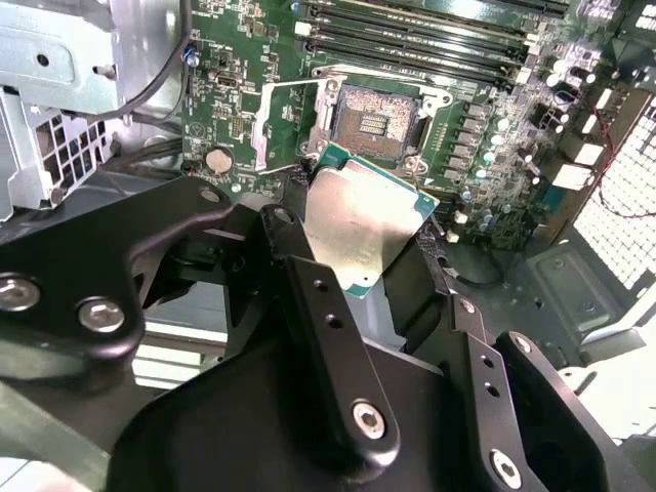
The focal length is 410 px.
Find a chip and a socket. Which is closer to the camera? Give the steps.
Chip: pixel (364, 232), depth ≈ 14.7 cm
Socket: pixel (374, 117), depth ≈ 29.9 cm
Depths: 14.7 < 29.9
Answer: chip
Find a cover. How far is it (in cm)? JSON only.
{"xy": [279, 125], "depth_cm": 30.9}
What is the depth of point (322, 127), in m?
0.30
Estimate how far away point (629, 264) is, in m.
0.25
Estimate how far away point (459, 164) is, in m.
0.32
